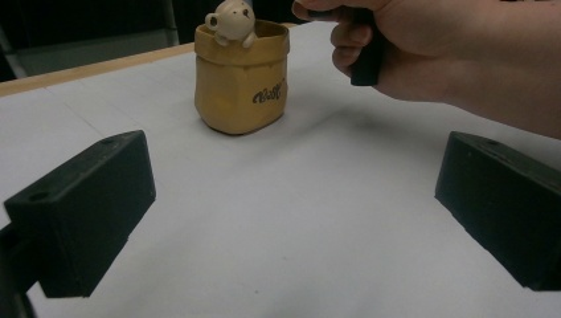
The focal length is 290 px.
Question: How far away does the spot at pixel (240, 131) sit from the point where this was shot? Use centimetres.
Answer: It's 24.0 centimetres away.

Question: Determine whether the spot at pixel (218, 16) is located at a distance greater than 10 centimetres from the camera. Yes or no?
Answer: yes

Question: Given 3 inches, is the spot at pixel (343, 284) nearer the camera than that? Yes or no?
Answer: no

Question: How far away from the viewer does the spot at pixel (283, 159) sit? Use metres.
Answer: 0.223 metres, roughly.

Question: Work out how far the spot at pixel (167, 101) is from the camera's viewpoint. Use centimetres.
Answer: Depth: 29.0 centimetres.

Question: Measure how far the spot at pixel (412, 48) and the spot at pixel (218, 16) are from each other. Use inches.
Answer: Roughly 5.4 inches.

